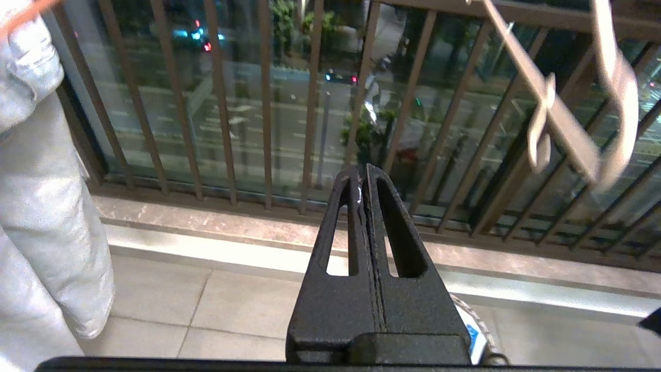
What's the distance from my viewpoint to the spot at pixel (x=223, y=61) in meters?
Answer:
~0.92 m
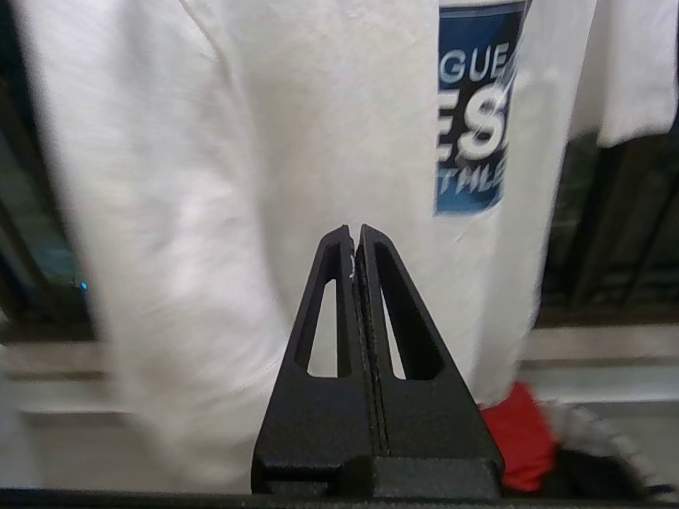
What's the distance from my viewpoint to the spot at pixel (x=625, y=396) in meters?
Answer:
~1.27 m
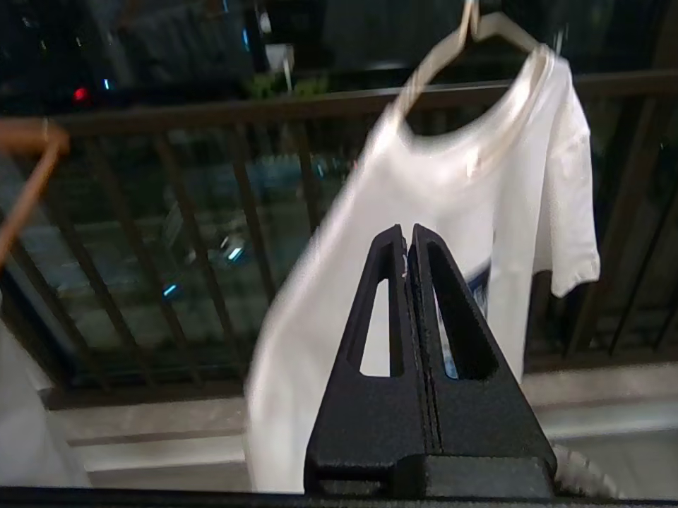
What's the distance from my viewpoint to the spot at pixel (x=179, y=32) in meters?
Answer:
~0.83 m
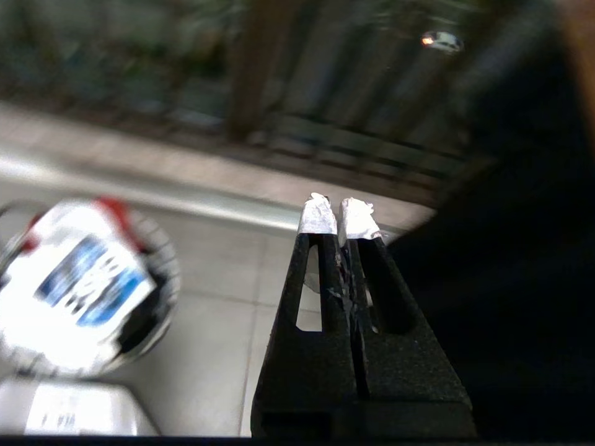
What's the distance from my viewpoint to the spot at pixel (x=281, y=210) in meters?
Answer:
~1.29 m
